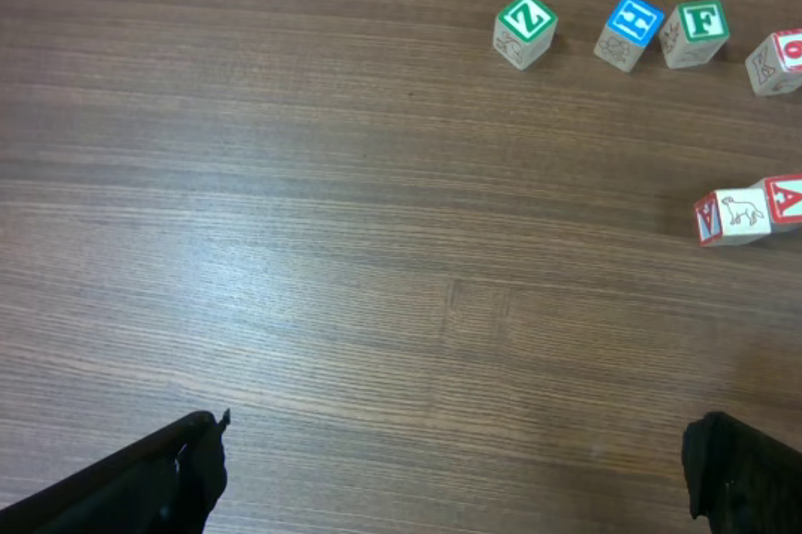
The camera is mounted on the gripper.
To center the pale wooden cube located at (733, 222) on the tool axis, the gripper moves 16 cm right and 3 cm down.
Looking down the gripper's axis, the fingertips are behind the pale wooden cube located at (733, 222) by 20 cm.
